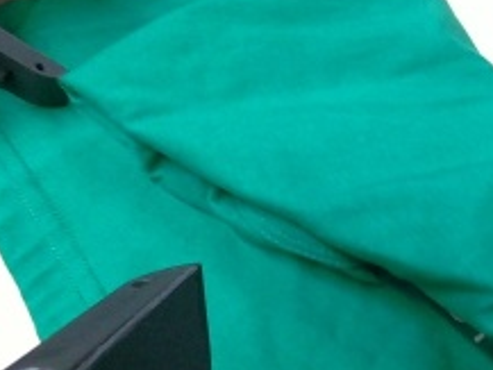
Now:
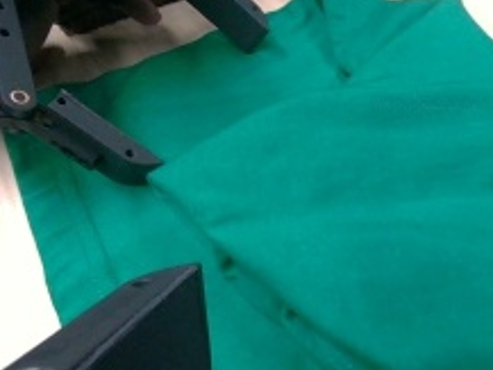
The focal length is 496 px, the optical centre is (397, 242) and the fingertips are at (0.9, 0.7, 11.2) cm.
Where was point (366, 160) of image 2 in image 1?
[277, 53]
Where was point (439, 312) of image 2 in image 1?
[352, 173]
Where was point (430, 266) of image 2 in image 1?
[342, 138]
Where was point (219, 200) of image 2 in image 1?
[134, 96]
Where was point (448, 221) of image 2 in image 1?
[359, 102]
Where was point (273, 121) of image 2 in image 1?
[183, 21]
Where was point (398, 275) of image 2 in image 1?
[313, 146]
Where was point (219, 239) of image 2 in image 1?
[137, 130]
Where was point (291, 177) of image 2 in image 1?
[205, 71]
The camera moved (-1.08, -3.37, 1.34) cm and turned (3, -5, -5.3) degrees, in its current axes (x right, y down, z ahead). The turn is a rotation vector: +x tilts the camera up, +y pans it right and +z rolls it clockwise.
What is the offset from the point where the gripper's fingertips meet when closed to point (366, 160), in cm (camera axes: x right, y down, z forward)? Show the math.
In image 1: (277, 53)
Lens distortion: small
Corrected for the turn = (277, 53) rotated by (-3, 5, 5.3) degrees = (340, 77)
Disparity in y = 77 − 160 = -83 px
Pixels from centre = 77 − 242 = -165 px
Depth = (focal length × move down − pixels from centre × move ahead) / disparity = (496 × (-3.37) − (-165) × 1.34) / (-83) = (-1671.52 − (-221.1)) / (-83) = -1450.42 / (-83) = 17.5 cm
Right of the camera = (x − centre x) × depth / focal length = (366 − 397) × 17.5 / 496 = -1.1 cm
Down from the camera = (y − centre y) × depth / focal length = (160 − 242) × 17.5 / 496 = -2.9 cm
Offset = (right, down, depth) − fingertips = (-1.1, -2.9, 17.5) − (0.9, 0.7, 11.2) = (-2.0, -3.6, 6.3) cm
Between the fingers? no
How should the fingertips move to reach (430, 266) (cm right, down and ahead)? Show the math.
In image 1: (342, 138)
Lens distortion: small
Corrected for the turn = (342, 138) rotated by (-3, 5, 5.3) degrees = (394, 163)
Disparity in y = 163 − 266 = -103 px
Pixels from centre = 163 − 242 = -79 px
Depth = (focal length × move down − pixels from centre × move ahead) / disparity = (496 × (-3.37) − (-79) × 1.34) / (-103) = (-1671.52 − (-105.86)) / (-103) = -1565.66 / (-103) = 15.2 cm
Right of the camera = (x − centre x) × depth / focal length = (430 − 397) × 15.2 / 496 = 1.0 cm
Down from the camera = (y − centre y) × depth / focal length = (266 − 242) × 15.2 / 496 = 0.7 cm
Offset = (right, down, depth) − fingertips = (1.0, 0.7, 15.2) − (0.9, 0.7, 11.2) = (0.1, 0.0, 4.0) cm
Between the fingers? no
